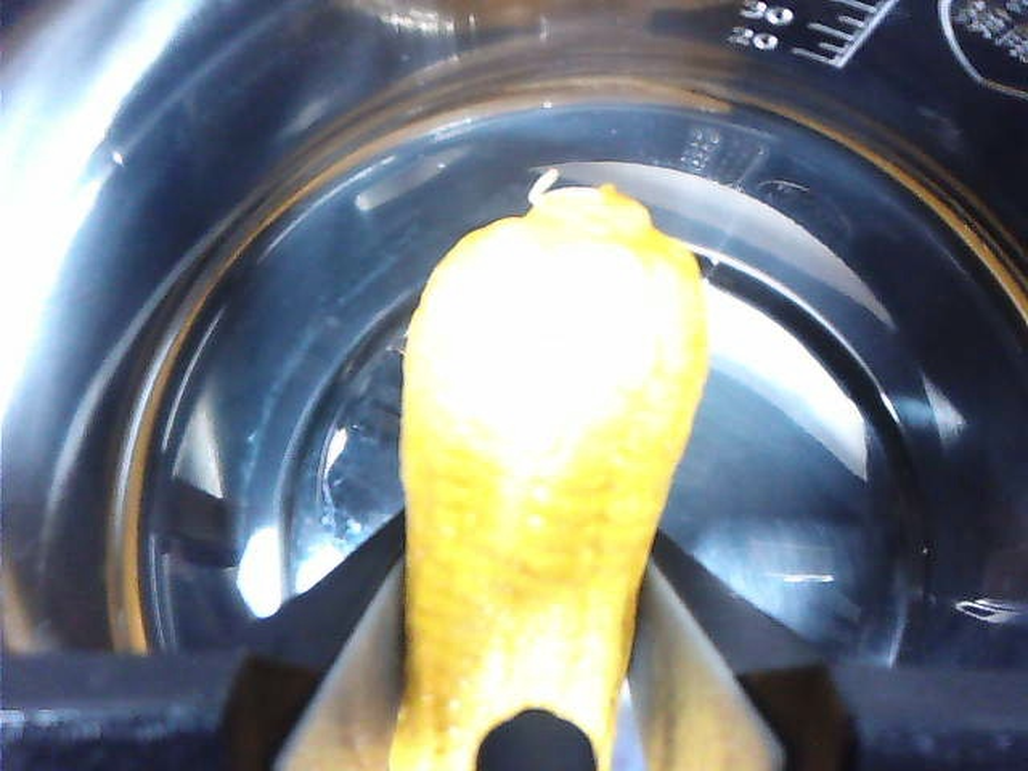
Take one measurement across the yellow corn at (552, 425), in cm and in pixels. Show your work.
Physical size ≈ 6.8 cm
Edge pixels: (543, 711), (561, 191)
Apparent size = √((561 - 543)² + (711 - 191)²) = 520 px
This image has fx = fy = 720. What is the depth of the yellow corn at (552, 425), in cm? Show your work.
Depth = focal length × physical size / apparent size = 720 × 6.8 / 520 = 9.4 cm
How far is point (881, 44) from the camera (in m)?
0.137
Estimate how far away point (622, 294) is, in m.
0.086
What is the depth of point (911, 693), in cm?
5.7
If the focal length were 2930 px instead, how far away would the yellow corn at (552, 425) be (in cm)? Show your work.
Depth = focal length × physical size / apparent size = 2930 × 6.8 / 520 = 38.3 cm
